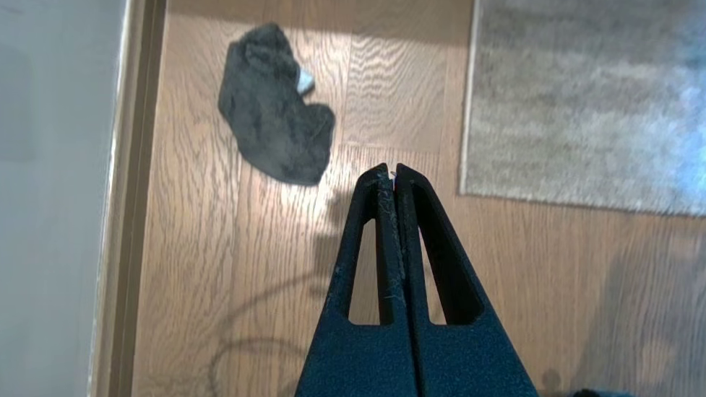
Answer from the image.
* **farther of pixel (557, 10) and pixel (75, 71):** Pixel (557, 10)
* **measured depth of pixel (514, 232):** 62.1 centimetres
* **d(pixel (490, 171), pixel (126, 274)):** 47.0 centimetres
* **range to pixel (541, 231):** 62.2 centimetres
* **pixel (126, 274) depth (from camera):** 56.4 centimetres
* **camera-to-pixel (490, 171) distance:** 61.4 centimetres
